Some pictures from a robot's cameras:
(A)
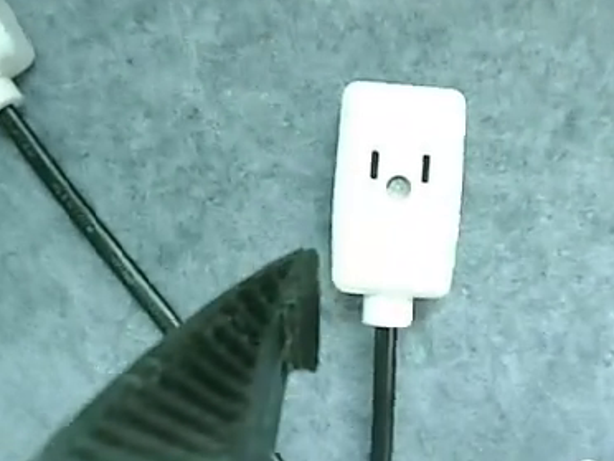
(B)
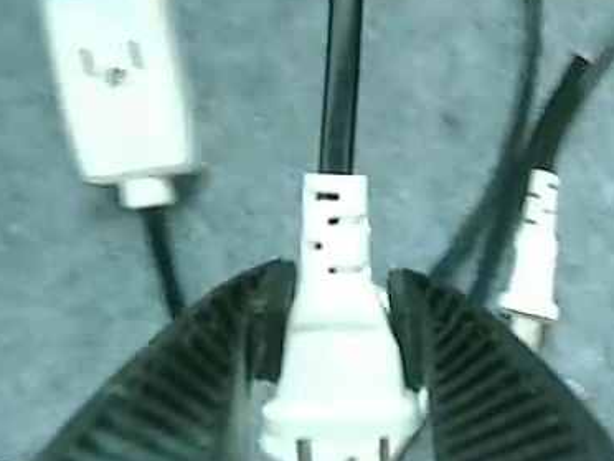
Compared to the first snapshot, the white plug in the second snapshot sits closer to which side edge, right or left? Left
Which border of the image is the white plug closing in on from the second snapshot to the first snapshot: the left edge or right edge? Right edge
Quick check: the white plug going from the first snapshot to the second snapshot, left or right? Left
